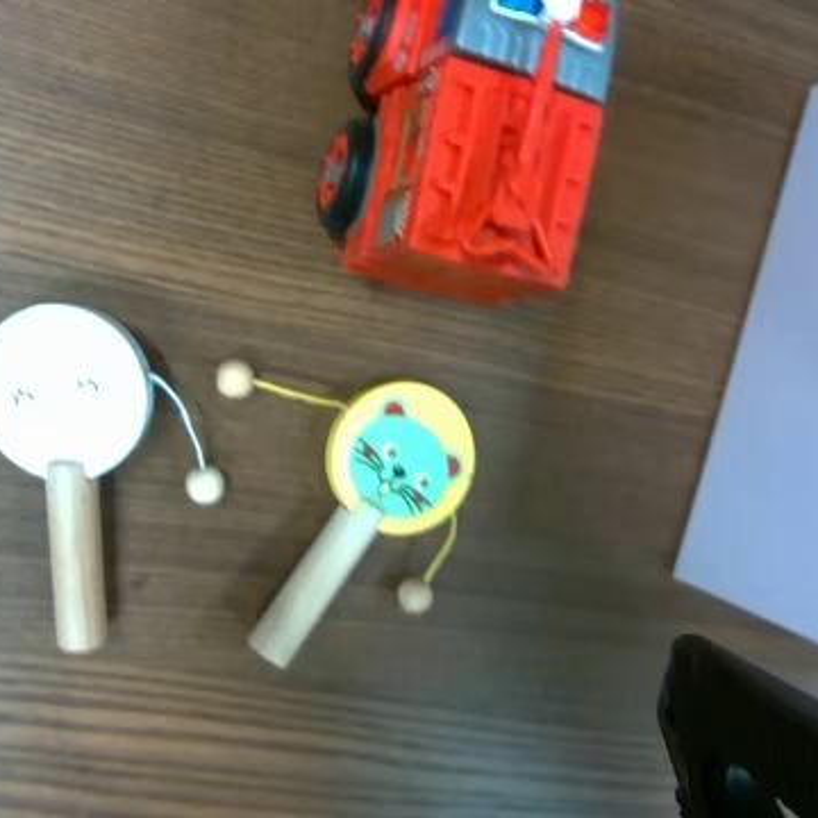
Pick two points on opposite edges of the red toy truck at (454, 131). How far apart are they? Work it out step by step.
Actual span: about 6.2 cm
Opposite edges: (369, 113), (593, 161)
Span in the image = sqrt((593 - 369)^2 + (161 - 113)^2) = 229 px
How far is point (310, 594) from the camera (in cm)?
23.2
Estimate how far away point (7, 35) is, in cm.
20.8
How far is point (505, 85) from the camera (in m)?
0.174
